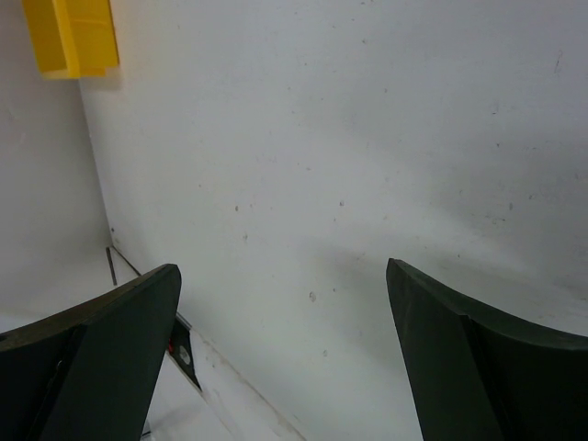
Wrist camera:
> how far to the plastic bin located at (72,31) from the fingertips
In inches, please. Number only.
17.3
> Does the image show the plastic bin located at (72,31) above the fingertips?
yes
